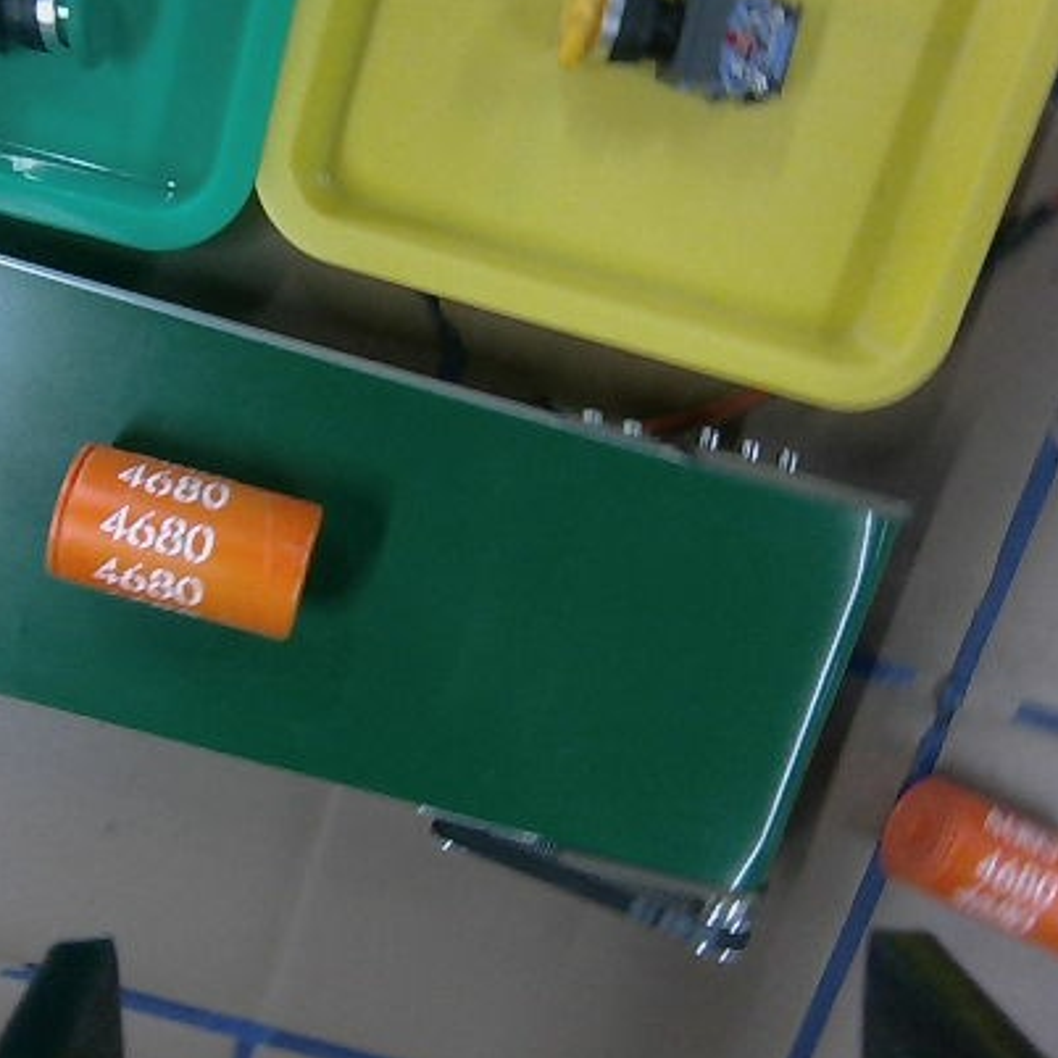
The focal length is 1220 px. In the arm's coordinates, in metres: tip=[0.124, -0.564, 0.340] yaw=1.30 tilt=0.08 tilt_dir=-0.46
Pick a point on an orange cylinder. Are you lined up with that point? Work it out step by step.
Orange cylinder: pixel (153, 532)
Where the gripper would land: (443, 558)
Error right in the picture ~ -0.093 m
Error up in the picture ~ 0.017 m
Picture right, in the arm's axes = (cos(yaw), sin(yaw)) = (cos(1.30), sin(1.30)) = (0.267, 0.964)
Picture up, in the arm's axes = (-sin(yaw), cos(yaw)) = (-0.964, 0.267)
Move = error right * picture right + error up * picture up = -0.093 * (0.267, 0.964) + 0.017 * (-0.964, 0.267) = (-0.041, -0.085) m
Target = tip + move = (0.124, -0.564) + (-0.041, -0.085) = (0.083, -0.649) m
Length of the move = sqrt((-0.041)**2 + (-0.085)**2) = 0.094 m
Lined up (within 0.02 m)? 0.094 >= 0.02, so no
